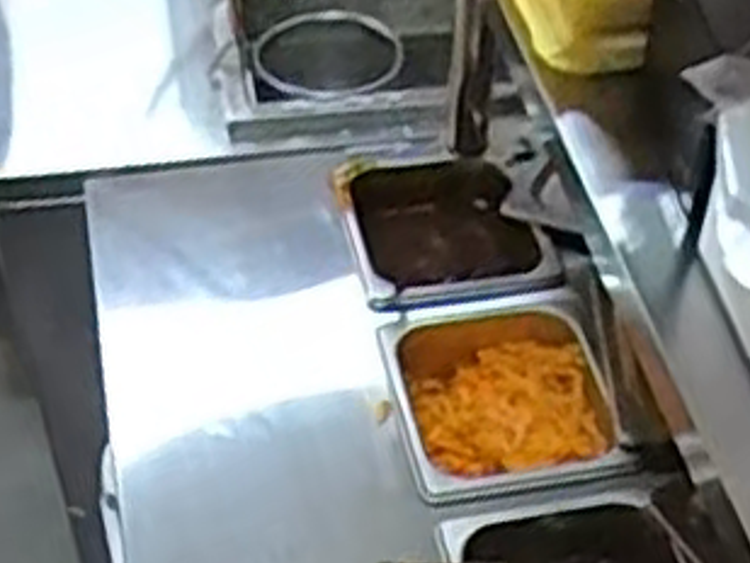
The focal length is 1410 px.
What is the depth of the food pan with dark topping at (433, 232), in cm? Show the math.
Edge pixels: (350, 244), (554, 246)
Physical span: about 16.6 cm
Span in pixels = sqrt((554 - 350)^2 + (246 - 244)^2) = 204 px
Distance from the camera = focal length * physical span / span in pixels = 1410 * 16.6 / 204 = 114.7 cm
